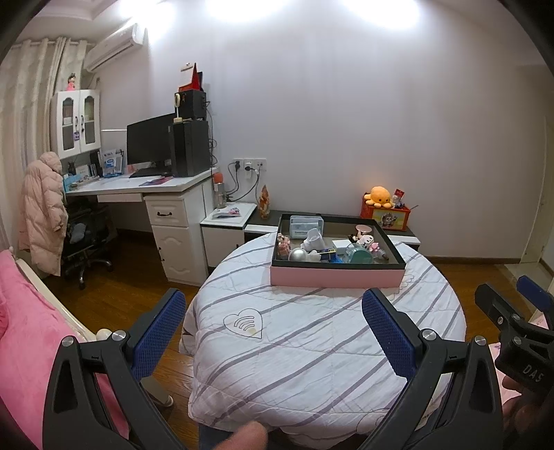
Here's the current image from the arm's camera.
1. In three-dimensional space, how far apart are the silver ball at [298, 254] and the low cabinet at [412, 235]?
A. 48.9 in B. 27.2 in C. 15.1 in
A.
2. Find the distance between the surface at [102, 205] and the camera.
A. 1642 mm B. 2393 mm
A.
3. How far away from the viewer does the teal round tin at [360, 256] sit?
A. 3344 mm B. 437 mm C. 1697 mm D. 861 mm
B.
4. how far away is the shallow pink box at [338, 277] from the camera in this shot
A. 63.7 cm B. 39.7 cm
B.
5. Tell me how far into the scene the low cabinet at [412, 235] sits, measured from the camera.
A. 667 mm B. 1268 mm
B.
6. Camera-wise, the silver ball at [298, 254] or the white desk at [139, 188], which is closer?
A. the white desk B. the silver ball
B.
